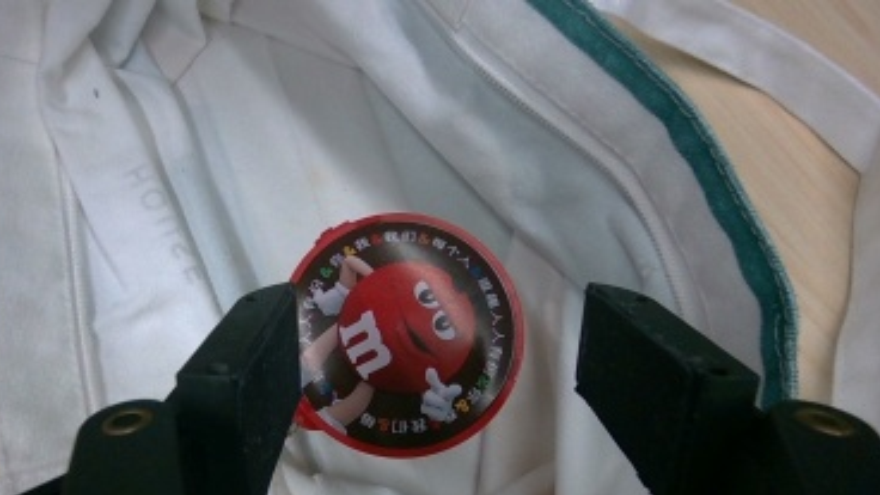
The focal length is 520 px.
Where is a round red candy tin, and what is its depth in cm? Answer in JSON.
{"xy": [410, 304], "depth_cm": 13.3}
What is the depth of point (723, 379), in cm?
6.6
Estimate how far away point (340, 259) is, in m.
0.14
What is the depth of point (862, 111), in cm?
24.2
